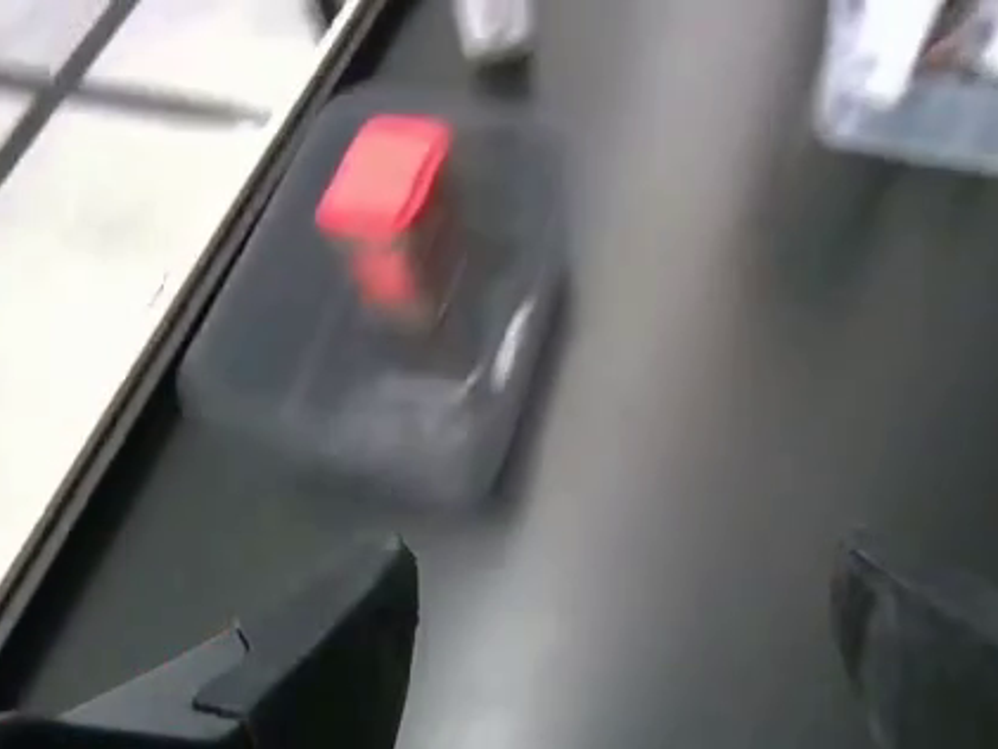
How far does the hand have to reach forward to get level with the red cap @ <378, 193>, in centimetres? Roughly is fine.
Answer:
29 cm
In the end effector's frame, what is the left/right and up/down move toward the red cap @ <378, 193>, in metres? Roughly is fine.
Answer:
0.09 m left; 0.04 m up
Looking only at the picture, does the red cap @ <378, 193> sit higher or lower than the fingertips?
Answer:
higher
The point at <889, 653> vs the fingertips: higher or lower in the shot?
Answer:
lower
